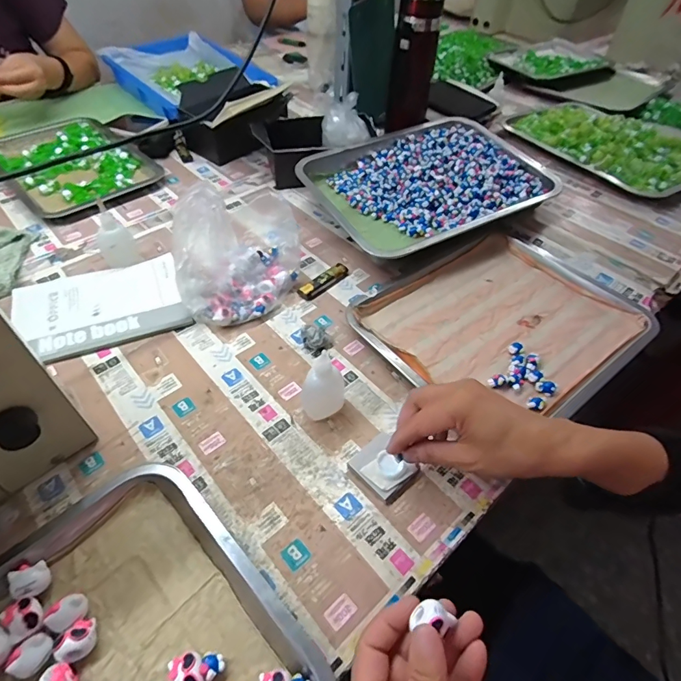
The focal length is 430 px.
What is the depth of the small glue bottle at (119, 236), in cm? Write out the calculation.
Endpoints: (99, 199), (126, 267)
True span ≈ 9.6 cm
Span in the image = √((126 - 99)² + (267 - 199)²) = 73 px
Distance = focal length × true span / span in the image = 430 × 9.6 / 73 = 56.5 cm
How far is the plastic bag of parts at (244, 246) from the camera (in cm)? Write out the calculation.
Endpoints: (206, 183), (207, 324)
True span ≈ 17.7 cm
Span in the image = √((207 - 206)² + (324 - 183)²) = 141 px
Distance = focal length × true span / span in the image = 430 × 17.7 / 141 = 54.0 cm
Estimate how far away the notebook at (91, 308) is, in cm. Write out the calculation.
Endpoints: (15, 329), (177, 287)
True span ≈ 21.0 cm
Span in the image = √((177 - 15)² + (329 - 287)²) = 167 px
Distance = focal length × true span / span in the image = 430 × 21.0 / 167 = 54.1 cm
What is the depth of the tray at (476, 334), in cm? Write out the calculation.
Endpoints: (354, 300), (568, 418)
True span ≈ 30.4 cm
Span in the image = √((568 - 354)² + (418 - 300)²) = 244 px
Distance = focal length × true span / span in the image = 430 × 30.4 / 244 = 53.6 cm
